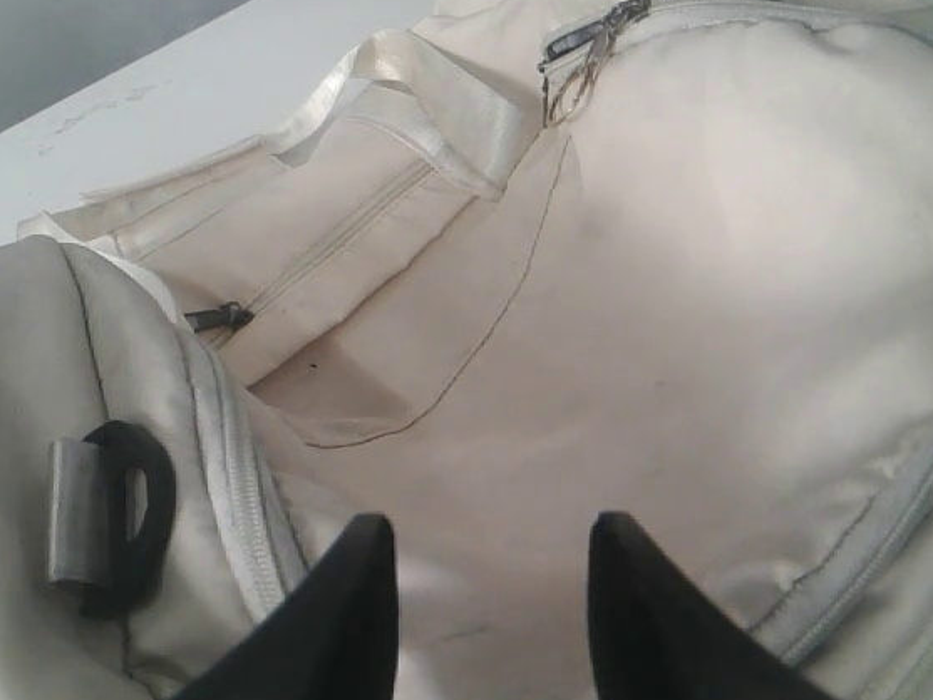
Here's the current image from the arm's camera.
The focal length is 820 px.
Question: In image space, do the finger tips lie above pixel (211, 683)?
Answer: yes

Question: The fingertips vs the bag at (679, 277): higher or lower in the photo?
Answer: lower

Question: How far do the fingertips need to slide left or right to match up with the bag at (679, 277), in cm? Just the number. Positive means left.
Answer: -8.2

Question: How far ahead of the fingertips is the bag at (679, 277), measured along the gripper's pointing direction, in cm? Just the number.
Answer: 23.2

